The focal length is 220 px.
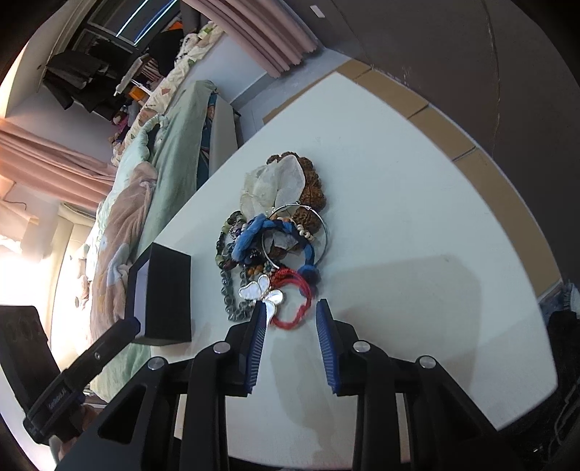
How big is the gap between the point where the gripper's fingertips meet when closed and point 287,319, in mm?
36

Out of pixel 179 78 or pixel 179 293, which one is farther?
pixel 179 78

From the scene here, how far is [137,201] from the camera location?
0.556 metres

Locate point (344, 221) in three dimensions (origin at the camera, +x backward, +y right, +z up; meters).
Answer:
(-0.155, 0.039, 0.019)

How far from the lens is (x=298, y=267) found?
0.169 metres

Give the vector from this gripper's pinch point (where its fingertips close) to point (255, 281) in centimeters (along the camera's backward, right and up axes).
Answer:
(-4.9, -2.9, 1.0)

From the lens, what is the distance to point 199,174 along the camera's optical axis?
0.696 metres

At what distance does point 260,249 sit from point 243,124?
1509mm

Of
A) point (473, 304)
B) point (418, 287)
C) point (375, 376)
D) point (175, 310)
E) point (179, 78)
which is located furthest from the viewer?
point (179, 78)

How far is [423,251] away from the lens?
0.114 m

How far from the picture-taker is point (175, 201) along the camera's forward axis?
52.7 cm

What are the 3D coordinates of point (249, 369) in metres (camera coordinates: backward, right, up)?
(-0.075, -0.015, -0.046)

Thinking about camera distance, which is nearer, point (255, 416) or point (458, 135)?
point (255, 416)

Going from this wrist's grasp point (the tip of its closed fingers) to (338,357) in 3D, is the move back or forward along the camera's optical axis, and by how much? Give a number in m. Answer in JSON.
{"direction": "back", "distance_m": 0.054}

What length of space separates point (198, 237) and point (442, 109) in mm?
835

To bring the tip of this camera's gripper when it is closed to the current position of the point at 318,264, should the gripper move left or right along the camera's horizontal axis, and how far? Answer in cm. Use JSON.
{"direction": "right", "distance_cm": 1.9}

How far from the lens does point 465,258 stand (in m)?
0.095

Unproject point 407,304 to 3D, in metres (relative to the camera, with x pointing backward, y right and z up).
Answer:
(-0.112, 0.067, -0.032)

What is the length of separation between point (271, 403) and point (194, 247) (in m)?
0.218

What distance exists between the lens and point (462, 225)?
0.100m

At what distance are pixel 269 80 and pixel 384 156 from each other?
67.36 inches

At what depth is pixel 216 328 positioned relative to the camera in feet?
0.686

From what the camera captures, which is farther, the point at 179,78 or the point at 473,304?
the point at 179,78

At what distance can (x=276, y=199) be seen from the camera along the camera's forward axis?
0.551 ft

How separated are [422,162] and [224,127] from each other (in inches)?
46.26

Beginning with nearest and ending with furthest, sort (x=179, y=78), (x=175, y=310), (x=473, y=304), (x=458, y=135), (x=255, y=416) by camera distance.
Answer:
1. (x=473, y=304)
2. (x=255, y=416)
3. (x=175, y=310)
4. (x=458, y=135)
5. (x=179, y=78)

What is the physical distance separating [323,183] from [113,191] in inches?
44.50
